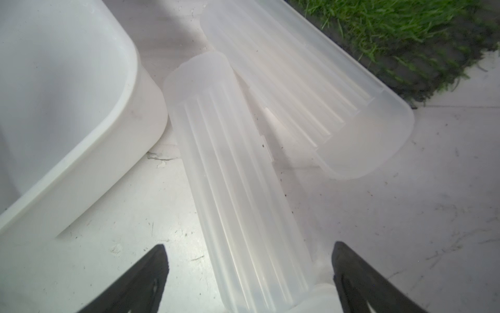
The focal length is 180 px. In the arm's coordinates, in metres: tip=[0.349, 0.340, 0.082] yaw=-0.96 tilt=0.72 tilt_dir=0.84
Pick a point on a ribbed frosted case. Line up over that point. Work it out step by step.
Ribbed frosted case: at (257, 250)
Spot straight below the gripper: (261, 232)
Error right in the picture ≈ -0.004 m
Error up in the picture ≈ -0.014 m
Picture right, in the arm's axes = (cos(yaw), sin(yaw)) = (cos(-0.96), sin(-0.96)) = (0.574, -0.819)
Picture up, in the arm's axes = (-sin(yaw), cos(yaw)) = (0.819, 0.574)
Move = error right × picture right + error up × picture up = -0.004 × (0.574, -0.819) + (-0.014) × (0.819, 0.574) = (-0.014, -0.005) m
Target = tip + move = (0.349, 0.340) + (-0.014, -0.005) = (0.335, 0.335) m
Length of the move = √((-0.014)² + (-0.005)²) = 0.015 m
Lined up before moving (within 0.02 m)? 0.015 < 0.02, so yes
